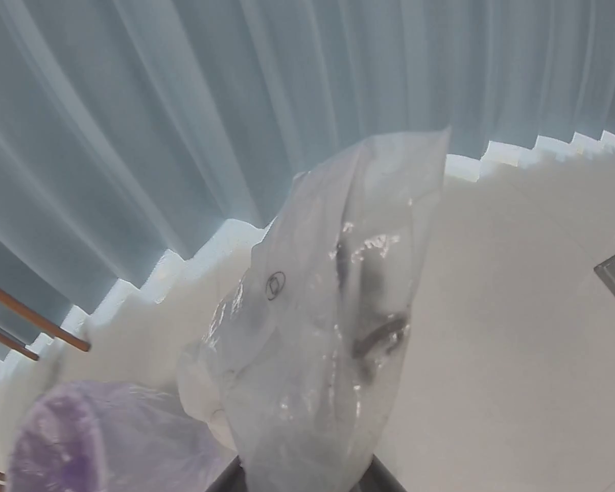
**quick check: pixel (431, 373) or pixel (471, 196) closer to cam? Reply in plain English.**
Pixel (431, 373), by the look of it.

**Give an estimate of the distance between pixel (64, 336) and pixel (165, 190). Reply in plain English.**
They're about 46.3 centimetres apart.

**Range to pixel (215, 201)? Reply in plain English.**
Close to 63.6 centimetres.

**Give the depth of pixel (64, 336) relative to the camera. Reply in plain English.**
Around 49.8 centimetres.

